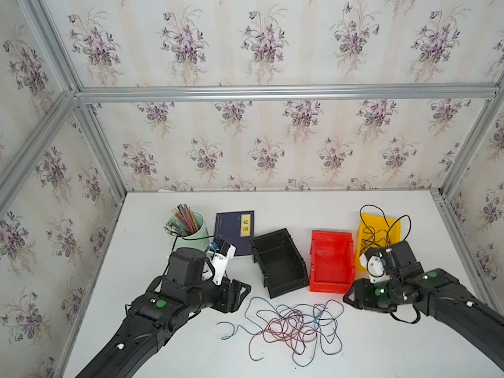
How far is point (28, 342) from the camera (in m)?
0.801
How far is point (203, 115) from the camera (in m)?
1.061
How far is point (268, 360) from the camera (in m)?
0.851
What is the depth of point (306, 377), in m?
0.836
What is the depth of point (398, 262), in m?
0.675
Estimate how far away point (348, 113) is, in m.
1.062
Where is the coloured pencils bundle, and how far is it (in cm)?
(182, 221), 97.3 cm
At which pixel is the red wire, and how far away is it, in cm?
(297, 331), 89.2 cm
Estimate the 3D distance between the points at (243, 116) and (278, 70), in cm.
18.1
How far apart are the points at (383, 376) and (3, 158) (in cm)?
99.4
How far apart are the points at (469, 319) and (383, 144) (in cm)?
74.3
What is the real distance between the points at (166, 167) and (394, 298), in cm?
86.8
